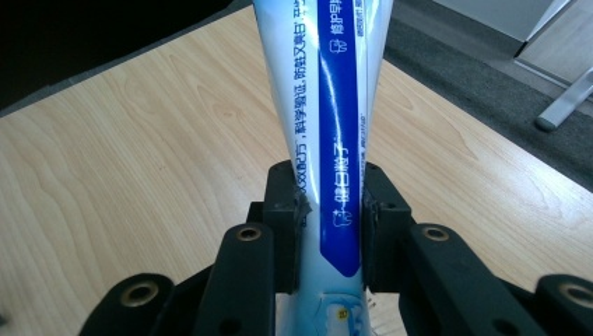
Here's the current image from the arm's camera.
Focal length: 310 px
<question>What is the direct line distance between the tube at pixel (329, 126) and the spot at pixel (214, 31)?</question>
<answer>About 15.7 inches</answer>
<question>Estimate the camera's range to the spot at pixel (214, 31).</question>
<answer>About 16.5 inches</answer>
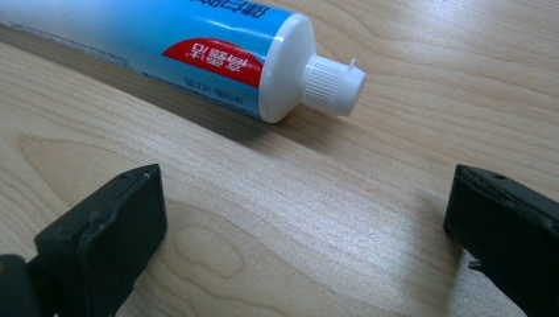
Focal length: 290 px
<question>What is the direct line distance between the toothpaste tube at pixel (164, 45) and the spot at pixel (319, 288)?</question>
<answer>About 3.7 inches</answer>
<question>Estimate the camera's range to the spot at pixel (310, 71).</question>
<answer>About 3.7 inches</answer>
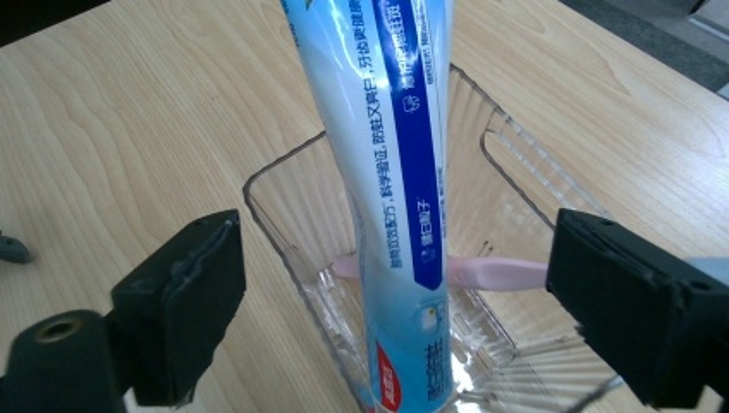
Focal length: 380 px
<question>What is the direct line distance between the spot at pixel (107, 284) and the spot at pixel (423, 147)?</question>
<answer>About 8.7 inches</answer>
<question>Estimate the camera's range to the spot at pixel (645, 198).</question>
<answer>About 9.3 inches</answer>
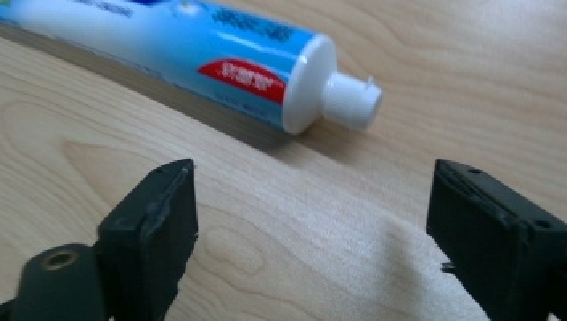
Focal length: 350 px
<question>What is the direct line distance between the spot at pixel (526, 276) and the toothpaste tube at pixel (175, 45)?</question>
<answer>About 5.1 inches</answer>
<question>Estimate the camera's range to the toothpaste tube at pixel (175, 45).</question>
<answer>About 5.2 inches</answer>
